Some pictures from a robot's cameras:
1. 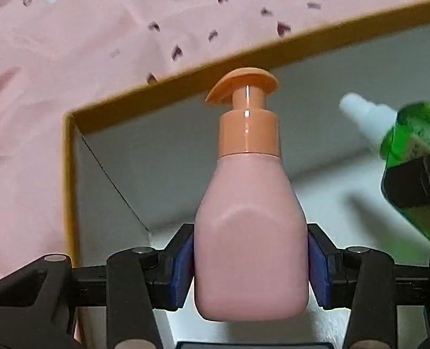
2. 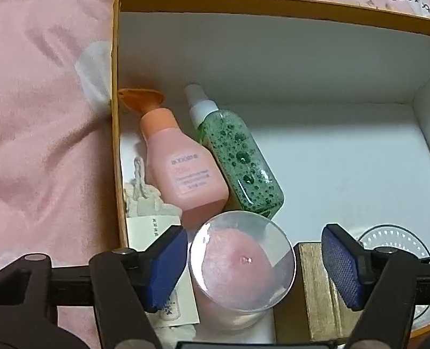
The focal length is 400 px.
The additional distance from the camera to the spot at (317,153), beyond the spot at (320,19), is 6 cm.
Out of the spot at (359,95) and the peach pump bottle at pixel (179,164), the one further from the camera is the spot at (359,95).
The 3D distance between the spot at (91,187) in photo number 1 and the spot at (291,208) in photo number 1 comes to 11 cm.
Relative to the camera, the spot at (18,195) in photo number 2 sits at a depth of 23 cm.
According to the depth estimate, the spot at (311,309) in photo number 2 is 20 cm from the camera.
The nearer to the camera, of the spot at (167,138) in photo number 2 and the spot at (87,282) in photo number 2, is the spot at (87,282) in photo number 2.
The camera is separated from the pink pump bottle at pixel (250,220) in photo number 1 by 12 cm.
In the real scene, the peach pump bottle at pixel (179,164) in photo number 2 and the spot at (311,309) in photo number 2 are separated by 12 cm, point to point.
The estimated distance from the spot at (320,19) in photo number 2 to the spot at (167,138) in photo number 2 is 14 cm.
